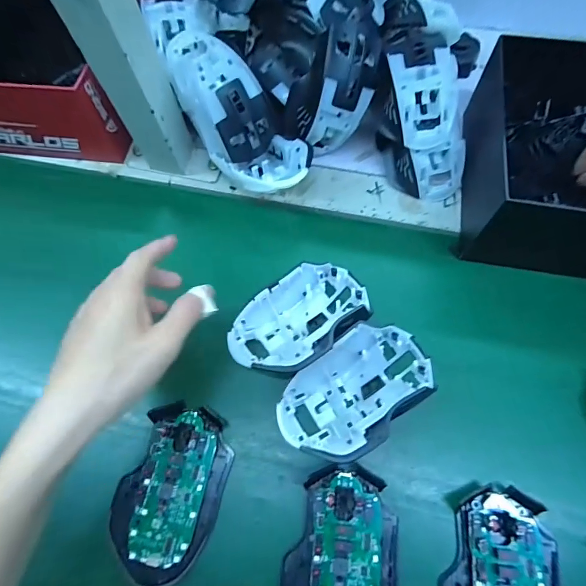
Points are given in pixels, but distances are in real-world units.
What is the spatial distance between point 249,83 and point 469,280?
10.60 inches

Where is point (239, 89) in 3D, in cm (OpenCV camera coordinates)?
(-4.6, -17.5, 32.1)

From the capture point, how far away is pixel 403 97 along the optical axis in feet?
1.03

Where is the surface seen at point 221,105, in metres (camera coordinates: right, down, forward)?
(-0.061, -0.161, 0.321)

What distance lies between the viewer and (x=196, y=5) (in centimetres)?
34.2

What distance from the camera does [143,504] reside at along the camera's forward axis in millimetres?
266

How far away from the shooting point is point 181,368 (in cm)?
32.2

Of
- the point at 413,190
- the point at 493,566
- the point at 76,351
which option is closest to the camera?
the point at 76,351

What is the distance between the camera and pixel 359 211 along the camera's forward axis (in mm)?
360

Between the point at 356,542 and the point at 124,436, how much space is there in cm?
18.9

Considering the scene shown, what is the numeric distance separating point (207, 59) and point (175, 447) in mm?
322

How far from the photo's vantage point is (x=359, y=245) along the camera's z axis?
0.36 meters

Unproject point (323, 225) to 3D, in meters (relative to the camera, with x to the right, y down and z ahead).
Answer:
(0.029, -0.065, 0.360)

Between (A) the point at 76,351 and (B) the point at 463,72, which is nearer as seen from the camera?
(A) the point at 76,351

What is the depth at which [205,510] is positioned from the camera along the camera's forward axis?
26.9cm

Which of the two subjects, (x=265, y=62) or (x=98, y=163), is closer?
(x=265, y=62)

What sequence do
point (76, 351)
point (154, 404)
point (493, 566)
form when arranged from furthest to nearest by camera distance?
point (154, 404) → point (493, 566) → point (76, 351)

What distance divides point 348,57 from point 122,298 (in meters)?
0.26

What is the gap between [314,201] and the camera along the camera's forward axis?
1.203 ft

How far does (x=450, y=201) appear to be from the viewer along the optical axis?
0.36 meters

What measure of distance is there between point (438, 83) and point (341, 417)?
282mm
